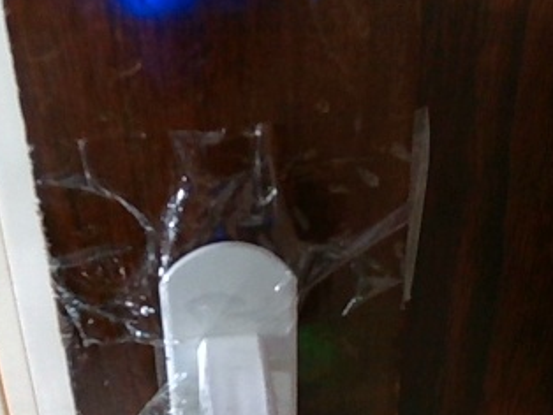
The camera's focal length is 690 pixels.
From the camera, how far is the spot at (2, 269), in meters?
Approximately 0.262 m.

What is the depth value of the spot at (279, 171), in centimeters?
Approximately 14.9 cm.

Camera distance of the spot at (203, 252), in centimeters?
Approximately 14.9 cm.

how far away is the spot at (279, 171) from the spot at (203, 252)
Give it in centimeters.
Approximately 2.4 cm.

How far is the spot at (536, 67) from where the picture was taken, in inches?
Approximately 10.2 in.

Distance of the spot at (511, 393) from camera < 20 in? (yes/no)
Yes.

